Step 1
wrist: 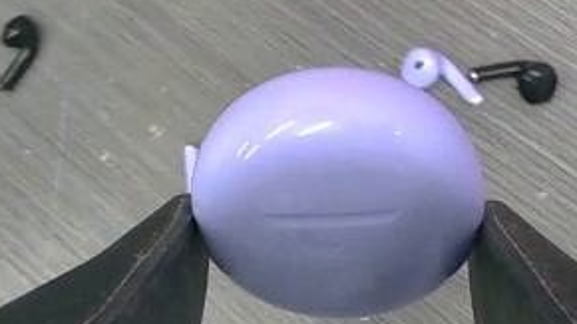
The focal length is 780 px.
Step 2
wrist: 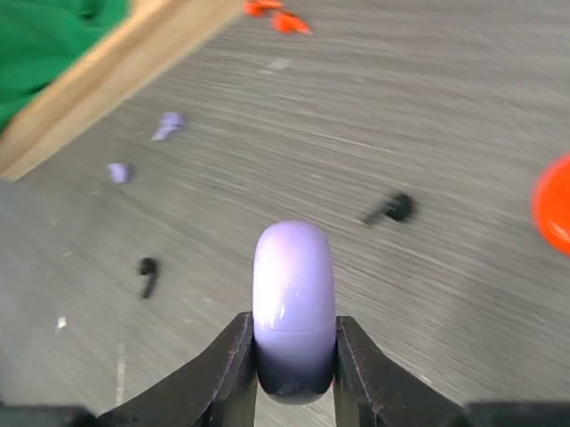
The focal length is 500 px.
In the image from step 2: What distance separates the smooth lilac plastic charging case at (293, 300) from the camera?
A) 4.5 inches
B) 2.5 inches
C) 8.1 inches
A) 4.5 inches
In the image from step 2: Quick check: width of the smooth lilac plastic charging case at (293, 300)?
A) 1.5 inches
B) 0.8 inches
B) 0.8 inches
